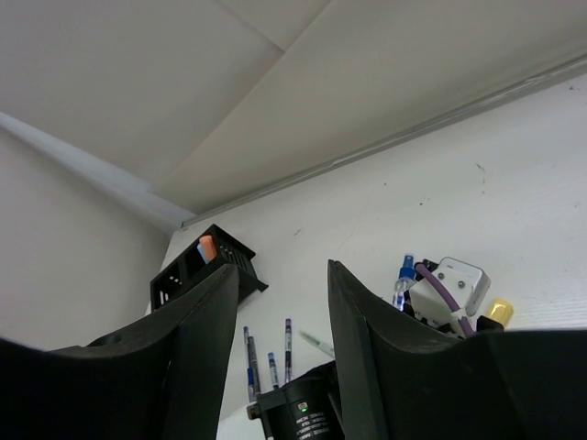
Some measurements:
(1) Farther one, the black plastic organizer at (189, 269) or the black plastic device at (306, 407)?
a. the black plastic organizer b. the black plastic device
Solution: a
